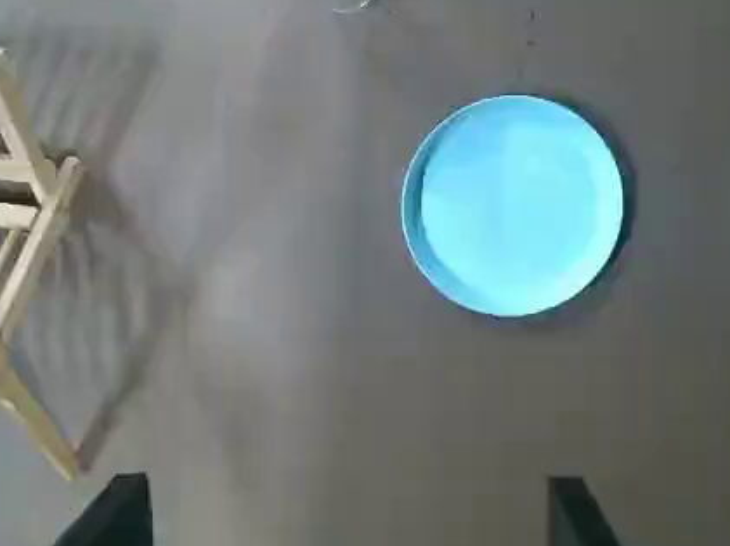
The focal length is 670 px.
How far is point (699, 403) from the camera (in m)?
0.602
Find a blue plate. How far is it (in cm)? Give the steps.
Location: (514, 184)
Endpoints: (512, 96), (512, 316)
Apparent size = 316 - 96 = 220 px
Actual size ~ 18.8 cm
Depth = focal length * actual size / apparent size = 670 * 18.8 / 220 = 57.3 cm
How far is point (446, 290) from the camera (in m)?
0.582
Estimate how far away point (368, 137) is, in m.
0.573
